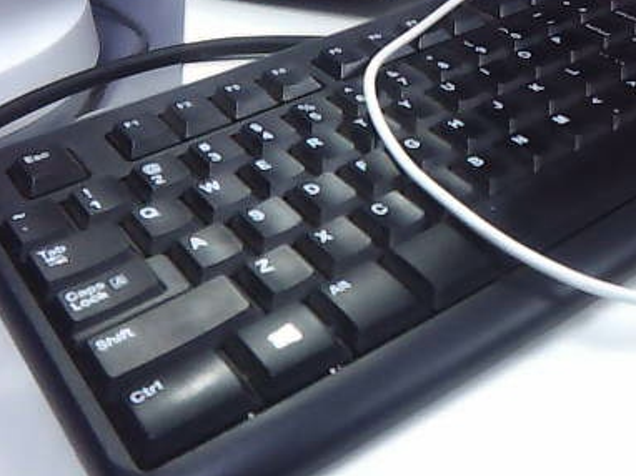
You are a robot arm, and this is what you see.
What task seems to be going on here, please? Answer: No clear task is visible
The black keyboard @ 298,248 — depth? Report lengths in centimeters. Round it. Reply in plain English. Answer: The depth is 20 cm.
Which is nearer to the camera, would you say: pixel 160,425 or pixel 252,177? Reply in plain English. Answer: Pixel 160,425 is nearer the lens.
Of pixel 397,330 and pixel 520,55, which lies nearer to the camera? Reply in plain English. Answer: That would be pixel 397,330.
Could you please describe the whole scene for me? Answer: A black computer keyboard with white lettering lies at an angle on a bright white surface. A thin white cable runs across its keys, and a thicker black cable curves behind it. The top left corner shows some pale and bluish-grey shapes that are hard to identify.
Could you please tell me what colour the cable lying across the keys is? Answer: White
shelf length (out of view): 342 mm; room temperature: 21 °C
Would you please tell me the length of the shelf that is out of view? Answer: The shelf is 342 mm long.
Can you tell how far pixel 576,396 is from the camera? Report lengths in centimeters. Round it. Reply in plain English. Answer: Estimated at 18 cm.
